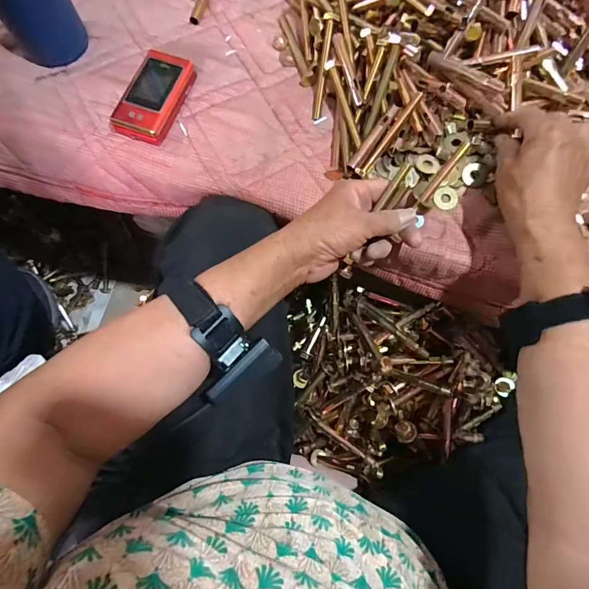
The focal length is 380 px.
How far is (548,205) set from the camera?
12.32 inches

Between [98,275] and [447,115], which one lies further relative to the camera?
[98,275]

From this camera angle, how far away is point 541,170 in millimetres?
320

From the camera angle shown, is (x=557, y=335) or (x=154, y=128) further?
(x=154, y=128)

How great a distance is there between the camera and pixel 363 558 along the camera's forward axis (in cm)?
29.8

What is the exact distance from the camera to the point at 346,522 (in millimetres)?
314

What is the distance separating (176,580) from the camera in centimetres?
21.9

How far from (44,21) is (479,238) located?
0.51 meters

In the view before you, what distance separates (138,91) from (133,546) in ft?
1.36

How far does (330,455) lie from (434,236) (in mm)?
347

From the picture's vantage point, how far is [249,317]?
0.32 meters

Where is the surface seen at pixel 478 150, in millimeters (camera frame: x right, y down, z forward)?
(196, -153, 401)

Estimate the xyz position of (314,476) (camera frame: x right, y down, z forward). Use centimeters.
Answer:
(2.0, 18.3, 37.8)

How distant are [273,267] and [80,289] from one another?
2.258 feet

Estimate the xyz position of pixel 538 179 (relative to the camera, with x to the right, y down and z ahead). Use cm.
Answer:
(20.6, -9.7, 31.9)

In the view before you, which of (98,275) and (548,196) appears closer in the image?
(548,196)

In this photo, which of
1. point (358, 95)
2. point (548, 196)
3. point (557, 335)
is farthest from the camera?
point (358, 95)

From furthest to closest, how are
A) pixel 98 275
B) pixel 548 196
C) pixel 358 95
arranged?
pixel 98 275
pixel 358 95
pixel 548 196

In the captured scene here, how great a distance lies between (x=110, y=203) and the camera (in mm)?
443

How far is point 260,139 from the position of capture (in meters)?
0.41

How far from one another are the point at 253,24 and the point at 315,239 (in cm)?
32.4

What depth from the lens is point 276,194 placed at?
1.283 feet

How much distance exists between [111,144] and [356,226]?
284mm
